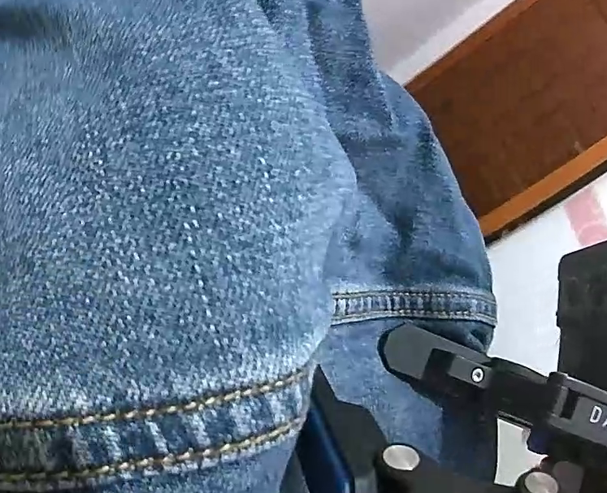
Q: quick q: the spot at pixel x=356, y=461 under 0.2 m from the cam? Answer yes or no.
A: yes
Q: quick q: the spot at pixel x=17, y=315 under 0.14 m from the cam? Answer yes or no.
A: yes
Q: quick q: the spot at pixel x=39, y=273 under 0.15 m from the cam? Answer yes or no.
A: yes
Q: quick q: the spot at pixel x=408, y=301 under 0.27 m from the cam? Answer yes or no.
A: yes
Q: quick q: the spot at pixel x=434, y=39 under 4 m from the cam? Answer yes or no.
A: yes
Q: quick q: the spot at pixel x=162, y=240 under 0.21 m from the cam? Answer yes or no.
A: yes
